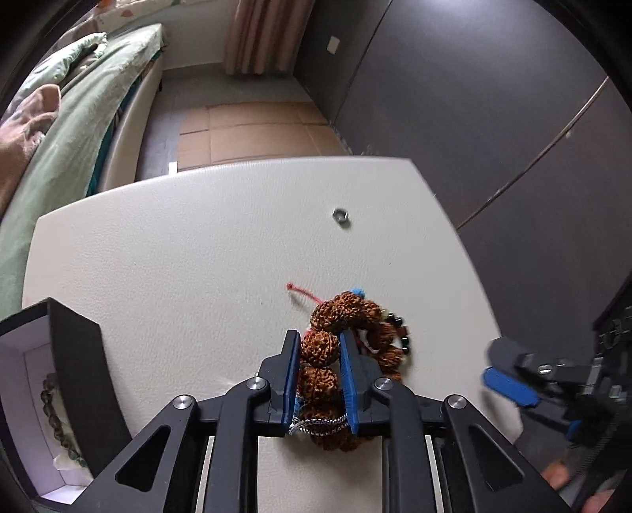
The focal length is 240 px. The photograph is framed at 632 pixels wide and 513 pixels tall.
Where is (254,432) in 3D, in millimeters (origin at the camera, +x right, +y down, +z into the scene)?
(-20, 50, 63)

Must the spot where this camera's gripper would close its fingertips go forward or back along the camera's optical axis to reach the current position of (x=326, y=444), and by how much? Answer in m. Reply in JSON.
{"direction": "back", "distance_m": 0.022}

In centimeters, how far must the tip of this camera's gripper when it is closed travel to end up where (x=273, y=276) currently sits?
5.8

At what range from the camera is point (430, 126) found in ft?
1.801

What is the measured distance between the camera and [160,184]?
16.9 cm

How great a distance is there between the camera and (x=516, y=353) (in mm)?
96

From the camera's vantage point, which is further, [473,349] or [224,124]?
[224,124]

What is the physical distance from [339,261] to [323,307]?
0.060 m

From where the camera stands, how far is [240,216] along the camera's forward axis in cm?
17.8

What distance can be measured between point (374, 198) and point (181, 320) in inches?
7.66

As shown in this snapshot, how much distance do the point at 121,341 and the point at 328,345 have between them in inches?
5.32

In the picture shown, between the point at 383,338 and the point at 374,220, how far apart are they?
11.3 centimetres

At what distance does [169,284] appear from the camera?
143 mm

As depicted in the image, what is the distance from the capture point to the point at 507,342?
0.103m

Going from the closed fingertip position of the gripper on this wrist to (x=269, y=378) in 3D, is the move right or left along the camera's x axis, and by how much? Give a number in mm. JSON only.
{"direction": "left", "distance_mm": 17}

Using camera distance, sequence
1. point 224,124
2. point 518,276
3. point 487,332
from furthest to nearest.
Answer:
point 224,124 → point 518,276 → point 487,332

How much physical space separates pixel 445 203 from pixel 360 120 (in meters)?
0.500

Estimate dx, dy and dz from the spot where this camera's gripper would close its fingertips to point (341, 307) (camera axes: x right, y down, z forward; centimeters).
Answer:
(1.3, -1.7, 0.1)

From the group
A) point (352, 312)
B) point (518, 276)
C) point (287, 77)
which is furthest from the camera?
point (287, 77)

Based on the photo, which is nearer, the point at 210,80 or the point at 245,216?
the point at 245,216

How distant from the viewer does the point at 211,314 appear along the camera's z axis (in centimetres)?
14.4

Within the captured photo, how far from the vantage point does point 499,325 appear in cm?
49.8

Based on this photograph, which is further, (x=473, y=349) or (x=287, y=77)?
(x=287, y=77)

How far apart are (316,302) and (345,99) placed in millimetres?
1033

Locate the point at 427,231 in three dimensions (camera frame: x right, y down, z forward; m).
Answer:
(0.110, -0.044, 0.224)

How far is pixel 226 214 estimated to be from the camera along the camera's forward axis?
0.175 meters

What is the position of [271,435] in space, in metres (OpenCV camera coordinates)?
(-0.015, 0.053, 0.066)
